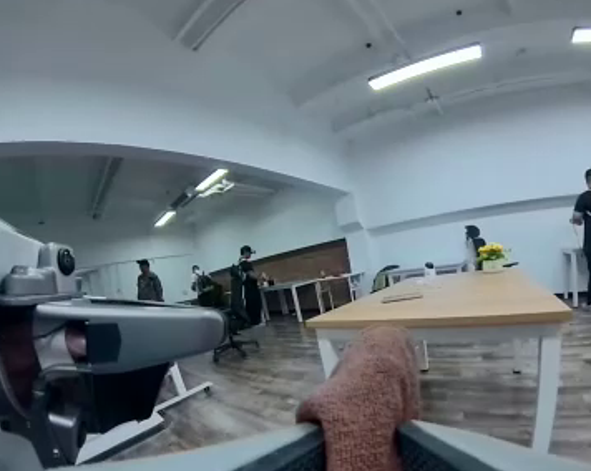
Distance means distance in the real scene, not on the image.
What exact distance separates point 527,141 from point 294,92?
3.226 meters

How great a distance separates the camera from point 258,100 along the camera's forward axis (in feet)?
10.068

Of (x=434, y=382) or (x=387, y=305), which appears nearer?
(x=387, y=305)

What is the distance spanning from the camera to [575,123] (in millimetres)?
2005

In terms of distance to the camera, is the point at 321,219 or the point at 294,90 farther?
the point at 321,219

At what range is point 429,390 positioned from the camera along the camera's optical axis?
1245 millimetres

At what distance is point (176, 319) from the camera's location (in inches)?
5.30

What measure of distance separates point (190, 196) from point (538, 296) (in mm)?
5561

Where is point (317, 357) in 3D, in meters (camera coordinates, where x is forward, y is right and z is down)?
(2.423, 0.188, 1.265)

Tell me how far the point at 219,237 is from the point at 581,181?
25.149 ft

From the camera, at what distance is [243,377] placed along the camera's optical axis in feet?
7.550

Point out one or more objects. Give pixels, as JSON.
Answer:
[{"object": "table", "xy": [454, 307]}]

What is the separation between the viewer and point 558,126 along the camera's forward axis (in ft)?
7.123

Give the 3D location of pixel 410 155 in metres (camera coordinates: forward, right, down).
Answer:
(3.612, 1.686, -1.313)

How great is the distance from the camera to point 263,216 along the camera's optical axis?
233.03 inches

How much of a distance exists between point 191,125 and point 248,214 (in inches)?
151.67

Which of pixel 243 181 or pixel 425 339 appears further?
pixel 243 181

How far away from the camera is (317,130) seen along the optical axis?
378.3 centimetres
